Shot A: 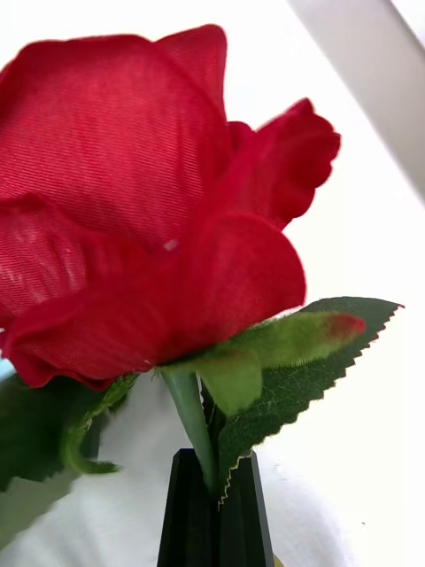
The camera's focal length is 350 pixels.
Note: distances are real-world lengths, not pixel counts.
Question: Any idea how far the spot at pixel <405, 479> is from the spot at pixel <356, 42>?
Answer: 15 centimetres

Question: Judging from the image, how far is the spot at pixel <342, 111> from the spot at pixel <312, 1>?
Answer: 4 centimetres

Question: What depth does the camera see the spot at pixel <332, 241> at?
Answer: 12 centimetres

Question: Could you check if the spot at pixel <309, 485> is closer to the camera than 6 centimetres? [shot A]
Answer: no

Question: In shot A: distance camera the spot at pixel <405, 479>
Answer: 11 centimetres

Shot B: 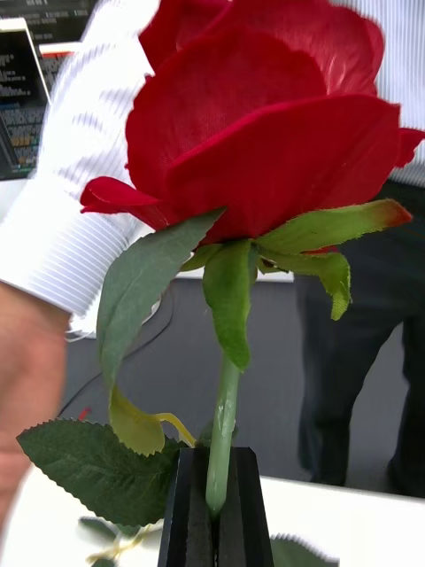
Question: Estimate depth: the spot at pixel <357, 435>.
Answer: 121 centimetres

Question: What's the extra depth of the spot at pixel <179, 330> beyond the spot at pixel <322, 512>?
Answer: 145 centimetres

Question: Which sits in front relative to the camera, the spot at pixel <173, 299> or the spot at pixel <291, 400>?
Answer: the spot at pixel <291, 400>

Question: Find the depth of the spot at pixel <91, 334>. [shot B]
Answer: 181 centimetres

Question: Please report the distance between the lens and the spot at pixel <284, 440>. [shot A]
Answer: 12 centimetres

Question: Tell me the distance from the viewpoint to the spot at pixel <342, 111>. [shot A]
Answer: 12 centimetres

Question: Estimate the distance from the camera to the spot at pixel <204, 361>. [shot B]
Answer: 159 centimetres

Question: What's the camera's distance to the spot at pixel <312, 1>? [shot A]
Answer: 12 centimetres

